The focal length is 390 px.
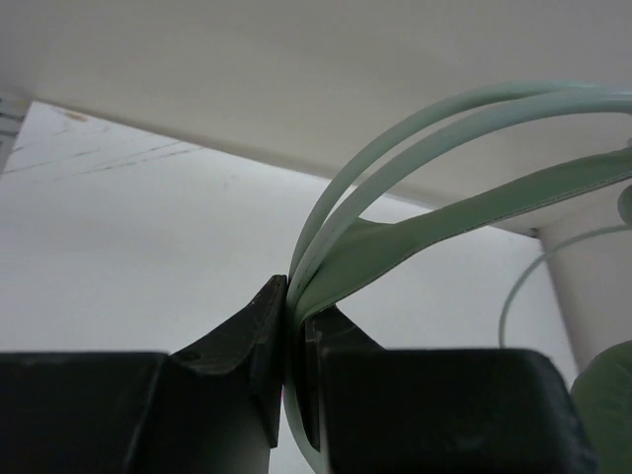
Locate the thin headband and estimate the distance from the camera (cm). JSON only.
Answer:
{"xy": [415, 232], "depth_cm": 10.6}

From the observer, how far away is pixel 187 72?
0.52 meters

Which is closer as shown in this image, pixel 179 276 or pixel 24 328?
pixel 24 328

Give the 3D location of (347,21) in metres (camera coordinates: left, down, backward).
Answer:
(-0.034, -0.268, -0.463)

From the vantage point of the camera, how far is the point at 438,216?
10.6 cm

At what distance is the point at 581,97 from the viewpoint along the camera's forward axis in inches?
4.06

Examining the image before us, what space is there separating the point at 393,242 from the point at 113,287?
492mm

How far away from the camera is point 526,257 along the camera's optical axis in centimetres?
92.8

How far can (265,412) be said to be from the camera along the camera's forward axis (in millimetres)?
72

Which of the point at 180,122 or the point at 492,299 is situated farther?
the point at 492,299

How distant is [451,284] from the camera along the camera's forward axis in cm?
77.7

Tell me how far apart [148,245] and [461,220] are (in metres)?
0.52

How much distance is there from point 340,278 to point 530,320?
2.893ft

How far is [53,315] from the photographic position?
0.46m

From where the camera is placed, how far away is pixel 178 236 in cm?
56.8

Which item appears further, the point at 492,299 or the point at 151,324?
the point at 492,299

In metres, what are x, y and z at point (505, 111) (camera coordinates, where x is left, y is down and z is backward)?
(-0.050, -0.035, -0.103)

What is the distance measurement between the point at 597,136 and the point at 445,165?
0.26 m
